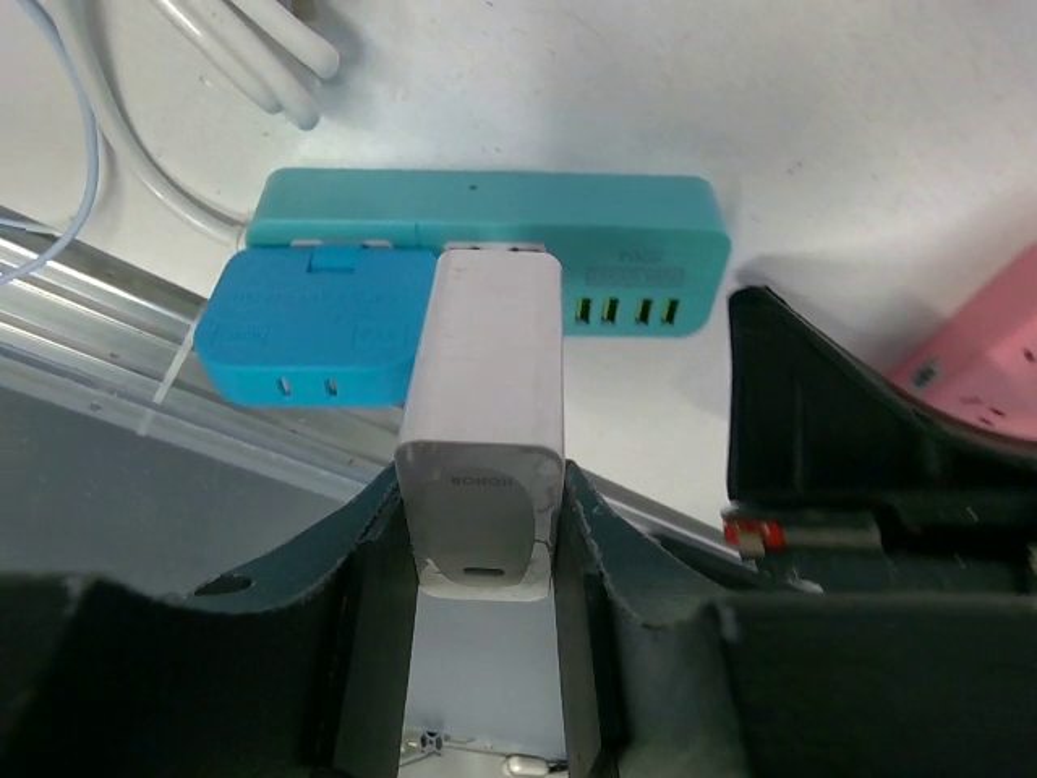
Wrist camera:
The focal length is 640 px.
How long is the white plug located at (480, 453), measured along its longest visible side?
Estimated 0.074 metres.
